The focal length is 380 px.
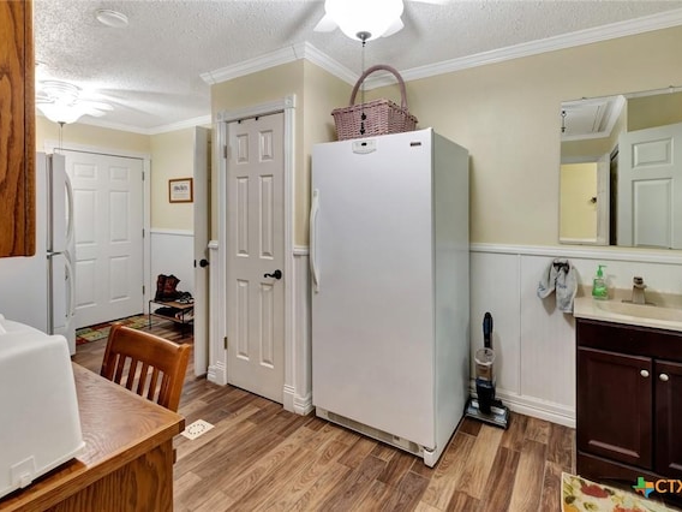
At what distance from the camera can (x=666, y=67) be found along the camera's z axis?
2.01 m

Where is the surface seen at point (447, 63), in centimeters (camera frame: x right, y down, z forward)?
(72, -130, 256)

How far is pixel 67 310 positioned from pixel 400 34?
330 centimetres

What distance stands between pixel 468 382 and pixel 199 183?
2.46 metres

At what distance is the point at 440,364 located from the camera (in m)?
2.02

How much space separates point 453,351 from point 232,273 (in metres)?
1.65

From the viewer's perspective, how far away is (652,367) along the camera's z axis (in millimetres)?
1657

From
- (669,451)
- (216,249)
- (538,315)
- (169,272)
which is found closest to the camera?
(669,451)

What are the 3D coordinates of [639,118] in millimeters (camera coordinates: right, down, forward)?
(1652, -761, 2074)

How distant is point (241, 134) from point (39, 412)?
2.35 metres

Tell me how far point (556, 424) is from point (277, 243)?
82.9 inches

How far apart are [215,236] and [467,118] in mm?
2028

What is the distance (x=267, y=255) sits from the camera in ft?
8.72

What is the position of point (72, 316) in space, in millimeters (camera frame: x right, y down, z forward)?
(-2307, 522, 3367)

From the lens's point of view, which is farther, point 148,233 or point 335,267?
point 148,233

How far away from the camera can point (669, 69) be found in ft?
6.56

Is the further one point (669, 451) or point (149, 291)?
point (149, 291)

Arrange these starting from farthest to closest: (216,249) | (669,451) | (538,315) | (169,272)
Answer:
(169,272)
(216,249)
(538,315)
(669,451)

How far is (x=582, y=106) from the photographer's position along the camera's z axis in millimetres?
2198

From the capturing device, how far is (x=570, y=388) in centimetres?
231

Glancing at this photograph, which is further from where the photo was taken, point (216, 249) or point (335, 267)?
point (216, 249)

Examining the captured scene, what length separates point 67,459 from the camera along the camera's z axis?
2.61ft

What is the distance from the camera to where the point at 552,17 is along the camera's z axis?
2.02m
